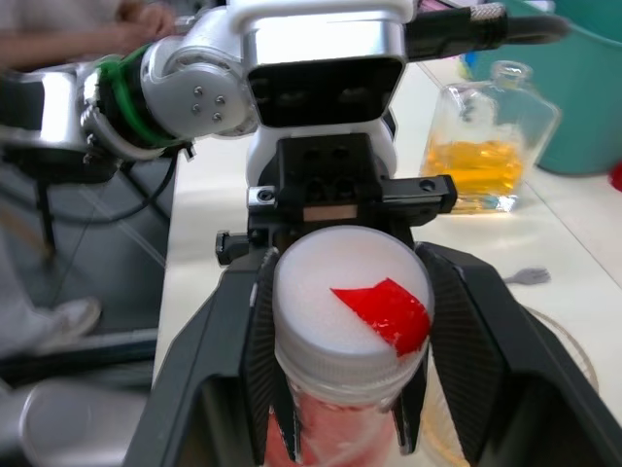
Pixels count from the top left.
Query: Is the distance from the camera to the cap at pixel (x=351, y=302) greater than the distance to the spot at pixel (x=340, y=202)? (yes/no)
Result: no
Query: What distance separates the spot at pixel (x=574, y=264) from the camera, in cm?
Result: 35.9 cm
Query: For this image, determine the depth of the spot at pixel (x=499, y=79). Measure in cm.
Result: 33.1 cm
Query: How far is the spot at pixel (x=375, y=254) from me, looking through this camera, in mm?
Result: 99 mm
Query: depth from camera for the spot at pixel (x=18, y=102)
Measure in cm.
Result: 24.4 cm
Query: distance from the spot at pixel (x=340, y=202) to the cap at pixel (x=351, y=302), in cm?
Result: 5.3 cm
